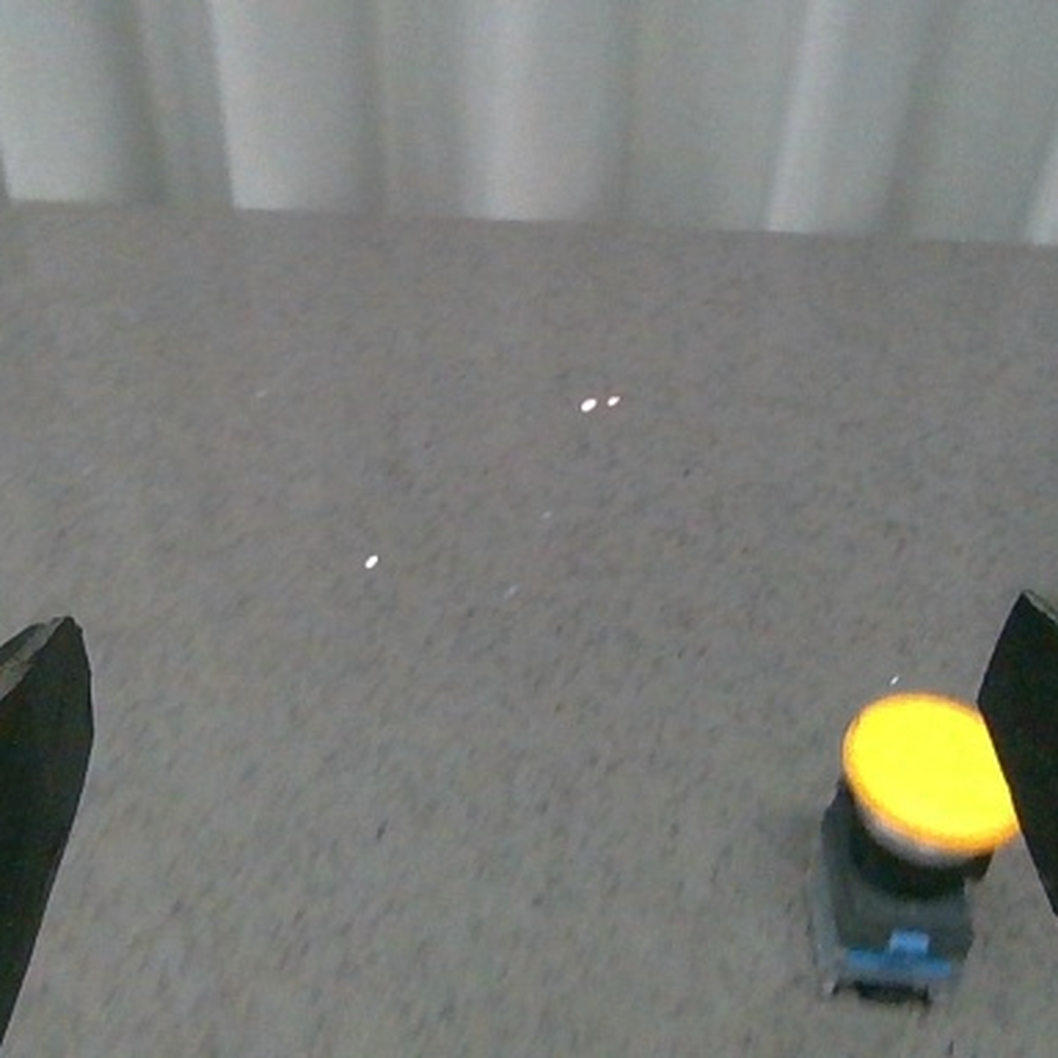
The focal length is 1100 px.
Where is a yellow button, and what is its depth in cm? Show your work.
Location: (921, 761)
Edges: (895, 694), (952, 855)
Size in pixels = √((952 - 895)² + (855 - 694)²) = 171 px
True size ≈ 3.6 cm
Distance from the camera = focal length · true size / size in pixels = 1100 · 3.6 / 171 = 23.2 cm
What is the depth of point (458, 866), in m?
0.300
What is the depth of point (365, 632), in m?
0.372
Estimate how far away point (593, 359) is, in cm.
50.4
